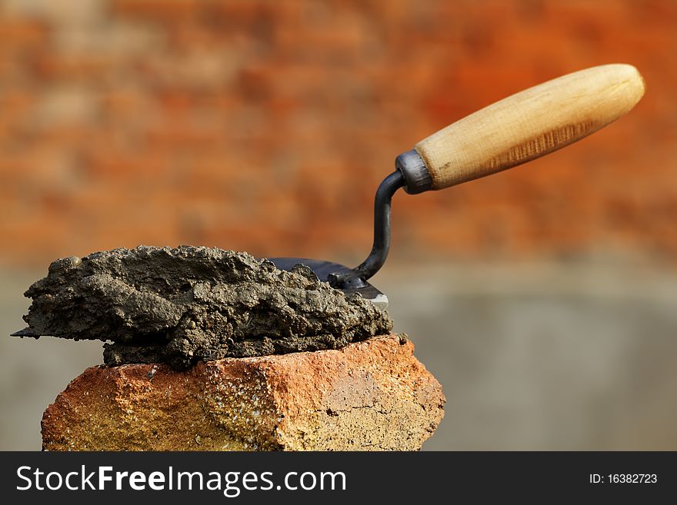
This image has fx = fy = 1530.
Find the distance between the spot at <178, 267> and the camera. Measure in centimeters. 67.6
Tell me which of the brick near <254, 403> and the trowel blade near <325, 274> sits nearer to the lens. brick
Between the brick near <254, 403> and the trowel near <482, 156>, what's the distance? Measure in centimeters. 17.7
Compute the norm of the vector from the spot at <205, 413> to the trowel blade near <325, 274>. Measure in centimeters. 12.1
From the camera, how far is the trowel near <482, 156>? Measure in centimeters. 73.7
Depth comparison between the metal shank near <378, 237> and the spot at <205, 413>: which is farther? metal shank near <378, 237>
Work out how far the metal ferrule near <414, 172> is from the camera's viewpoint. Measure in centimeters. 74.2
